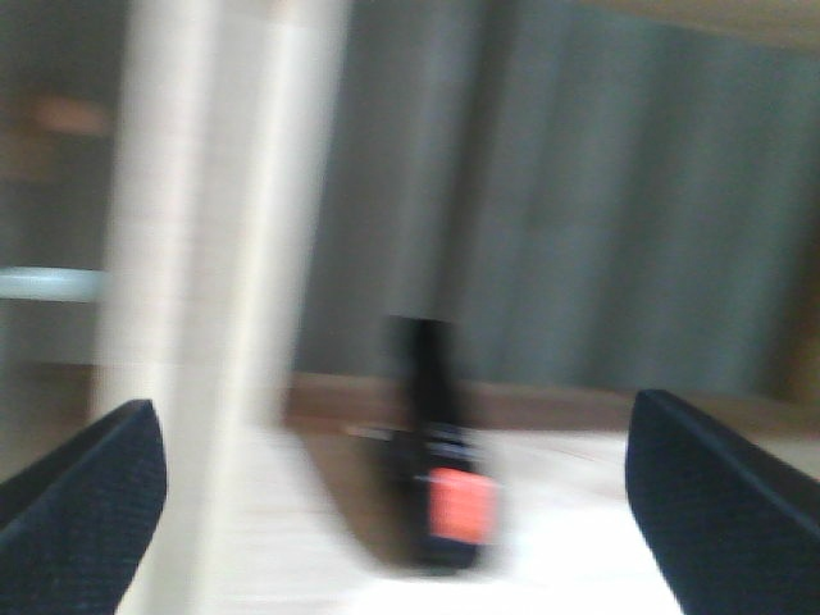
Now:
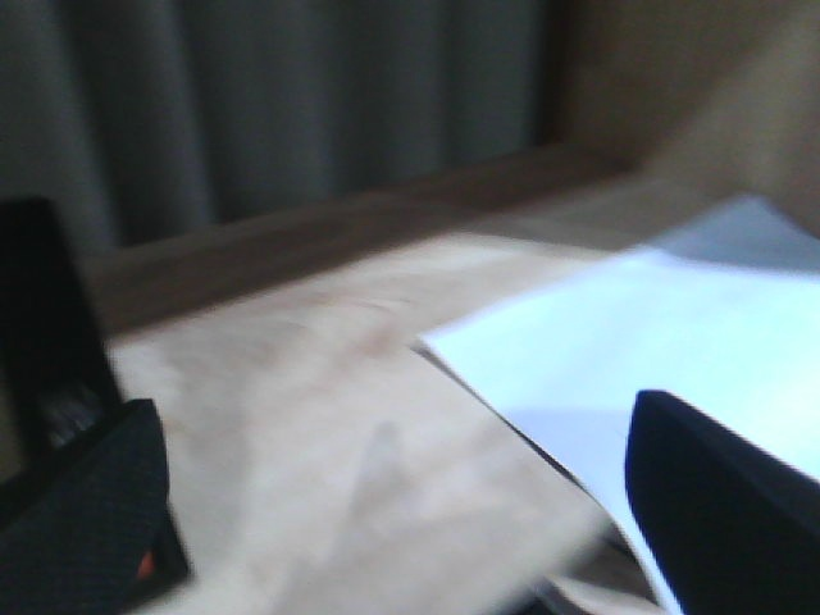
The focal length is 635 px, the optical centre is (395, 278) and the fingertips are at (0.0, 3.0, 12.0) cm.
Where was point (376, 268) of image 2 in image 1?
[604, 441]
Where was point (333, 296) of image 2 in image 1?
[570, 449]
